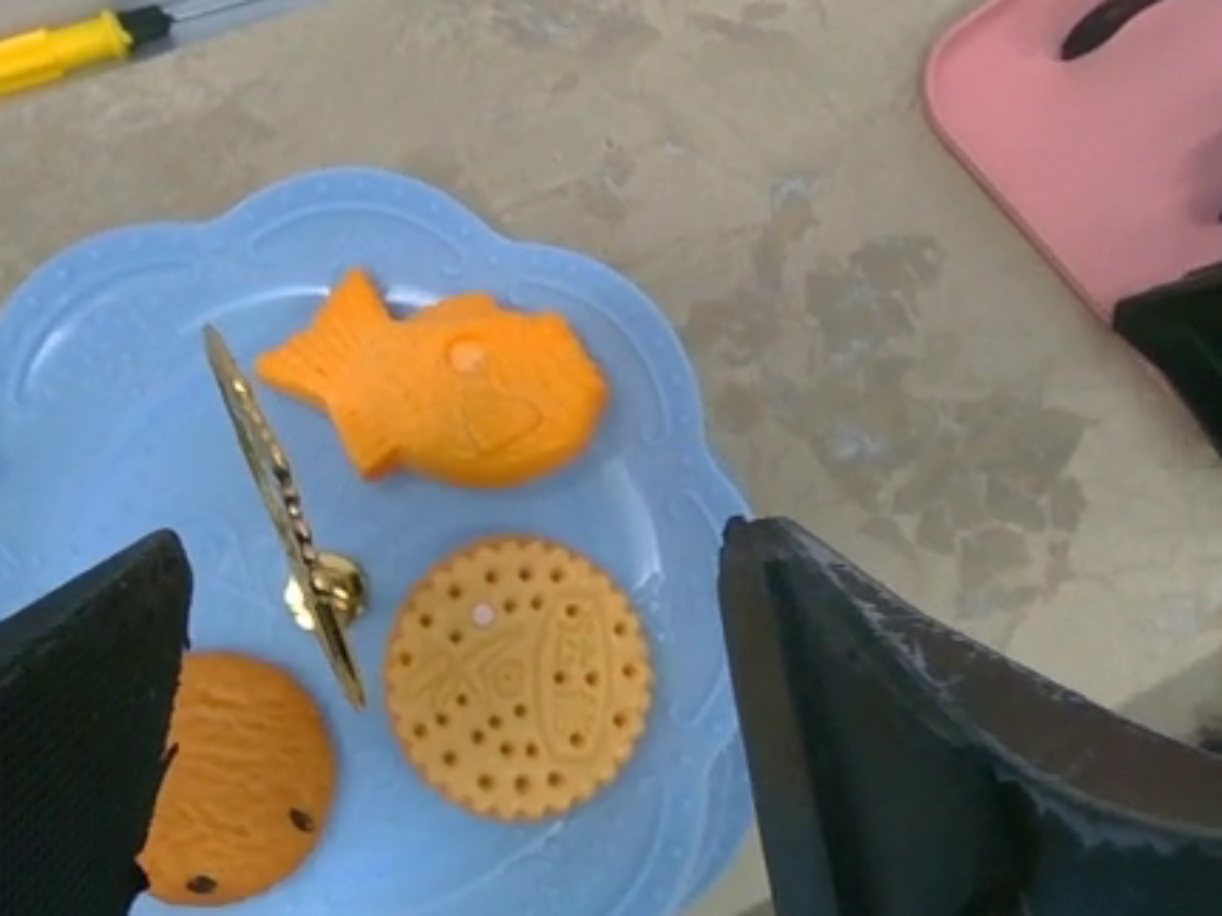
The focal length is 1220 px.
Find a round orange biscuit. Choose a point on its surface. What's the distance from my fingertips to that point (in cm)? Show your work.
Where the fingertips would meet: pixel (472, 547), depth ≈ 14.8 cm
Round orange biscuit: pixel (514, 648), depth ≈ 21.1 cm
Forward = object depth - fingertip depth = 21.1 - 14.8 = 6.3 cm
Right of the fingertips ≈ 0.4 cm
Down from the fingertips ≈ 2.8 cm
Distance = sqrt(forward^2 + right^2 + down^2) = sqrt(6.3^2 + 0.4^2 + 2.8^2) = 6.9 cm
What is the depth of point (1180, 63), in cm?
50.0
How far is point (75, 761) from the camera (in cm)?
11.1
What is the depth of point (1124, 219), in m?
0.479
